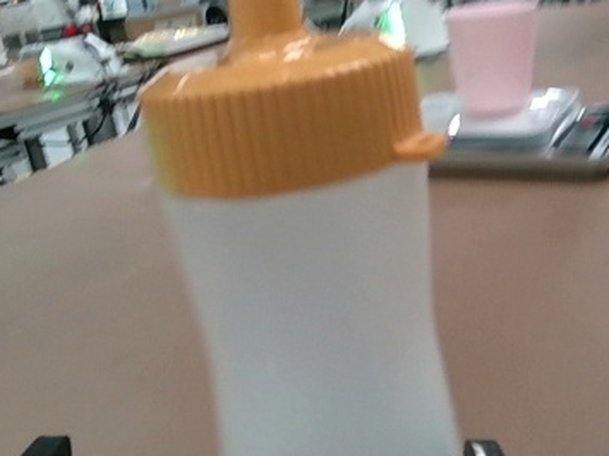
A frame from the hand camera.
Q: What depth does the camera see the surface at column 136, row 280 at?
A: The depth of the surface at column 136, row 280 is 44.5 centimeters.
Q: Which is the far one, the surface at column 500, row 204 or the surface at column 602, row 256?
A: Of the surface at column 500, row 204 and the surface at column 602, row 256, the more distant from the viewpoint is the surface at column 500, row 204.
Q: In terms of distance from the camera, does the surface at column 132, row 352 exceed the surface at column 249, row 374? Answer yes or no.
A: yes
